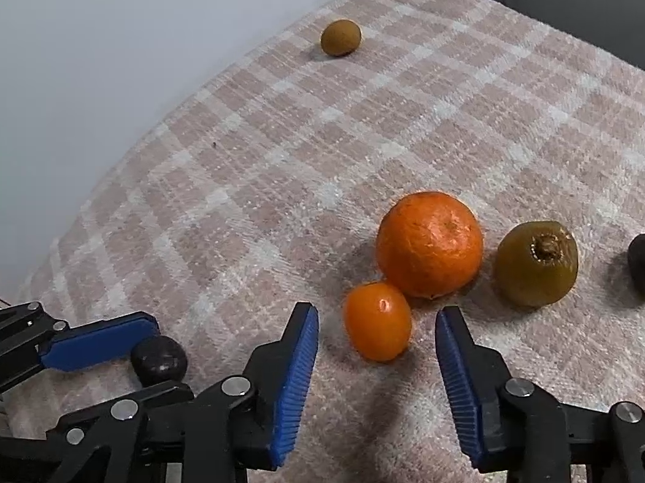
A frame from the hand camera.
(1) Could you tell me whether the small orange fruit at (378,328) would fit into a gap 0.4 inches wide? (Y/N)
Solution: N
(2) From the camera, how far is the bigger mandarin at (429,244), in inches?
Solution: around 4.9 inches
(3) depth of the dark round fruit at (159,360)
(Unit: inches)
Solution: around 5.0 inches
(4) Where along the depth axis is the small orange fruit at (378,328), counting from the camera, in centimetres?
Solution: around 12.3 centimetres
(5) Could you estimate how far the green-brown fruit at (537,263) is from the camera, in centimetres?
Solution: around 11.8 centimetres
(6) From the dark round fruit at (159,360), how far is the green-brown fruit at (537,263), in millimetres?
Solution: around 148 millimetres
